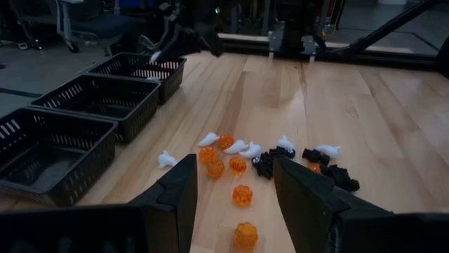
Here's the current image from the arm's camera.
The off-center distance of the black basket at pixel 117,99 from the gripper centerline is 21 centimetres left.
The forward offset of the white ghost at pixel 239,146 from the gripper's fingertips along the gripper's axis is 19 centimetres.
Depth-wise, along the approach, the black basket at pixel 117,99 lies in front of the fingers by 30 centimetres.
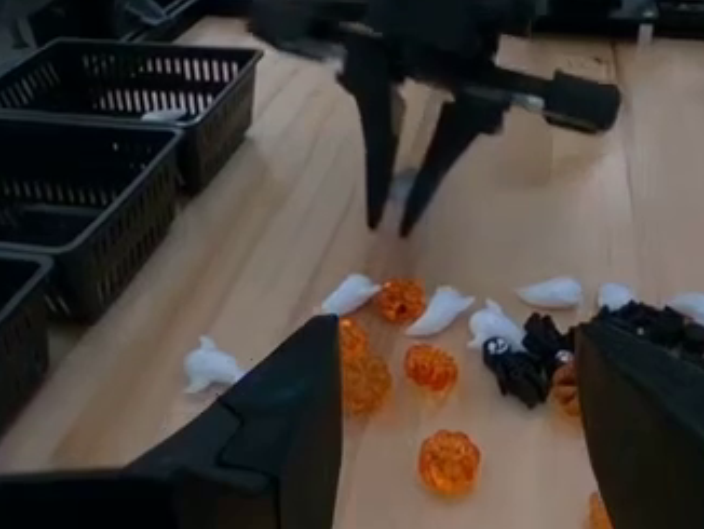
The off-center distance of the black basket at pixel 52,188 from the gripper centerline is 23 centimetres left.
The forward offset of the black basket at pixel 52,188 from the gripper's fingertips along the gripper's axis is 29 centimetres.
Depth-wise, along the approach, the white ghost at pixel 212,368 lies in front of the fingers by 16 centimetres.
